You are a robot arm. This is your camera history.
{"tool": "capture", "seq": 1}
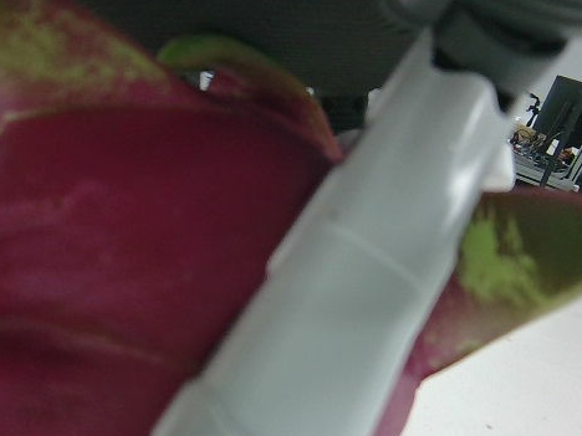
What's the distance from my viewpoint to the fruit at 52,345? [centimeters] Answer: 6.7 centimeters
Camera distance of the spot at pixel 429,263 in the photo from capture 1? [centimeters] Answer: 6.2 centimeters
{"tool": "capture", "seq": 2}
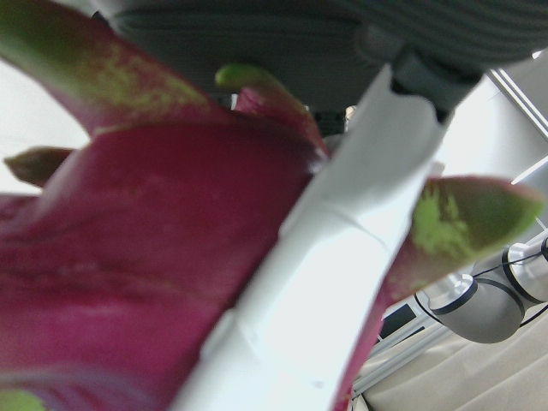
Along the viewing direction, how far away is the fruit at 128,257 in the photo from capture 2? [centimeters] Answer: 6.5 centimeters
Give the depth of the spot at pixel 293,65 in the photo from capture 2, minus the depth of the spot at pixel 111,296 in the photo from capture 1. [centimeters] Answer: 2.5 centimeters
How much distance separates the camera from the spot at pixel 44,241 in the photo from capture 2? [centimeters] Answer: 6.6 centimeters
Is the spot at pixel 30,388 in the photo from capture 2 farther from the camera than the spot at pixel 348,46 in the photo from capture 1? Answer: no
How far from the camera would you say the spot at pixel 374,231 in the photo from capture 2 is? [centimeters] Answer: 6.4 centimeters
